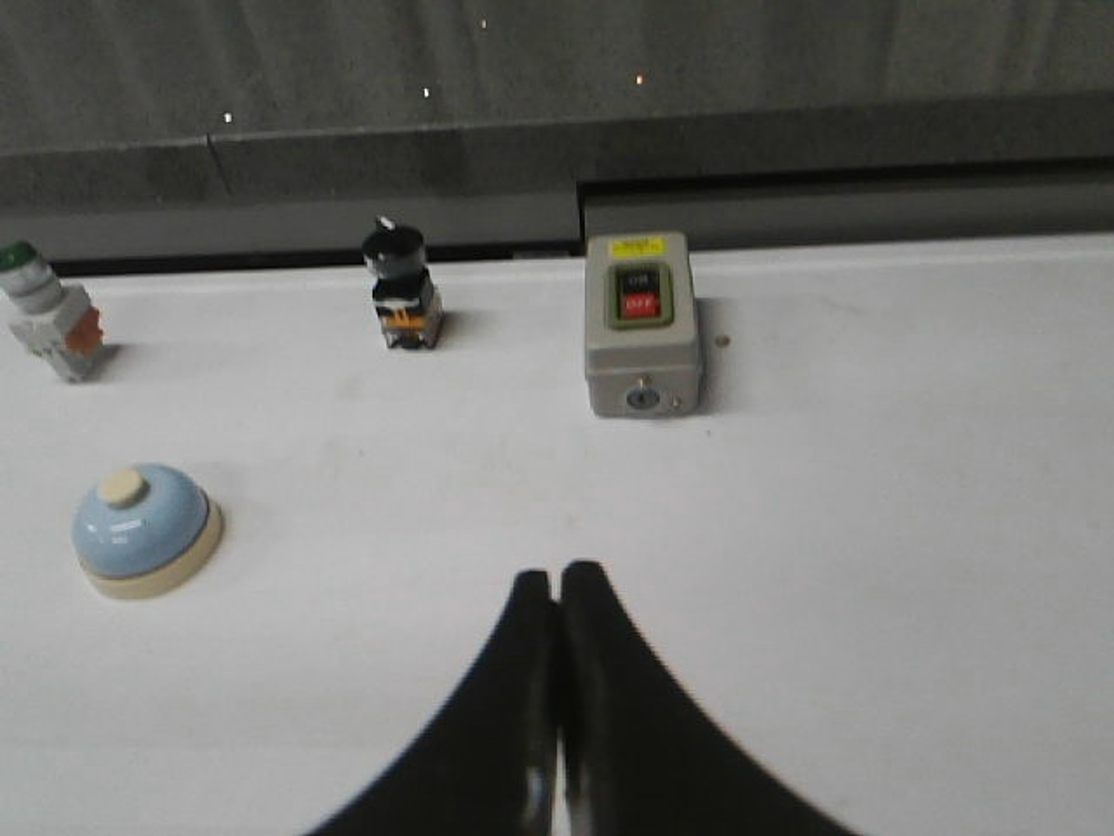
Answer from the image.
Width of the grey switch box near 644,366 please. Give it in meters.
0.057
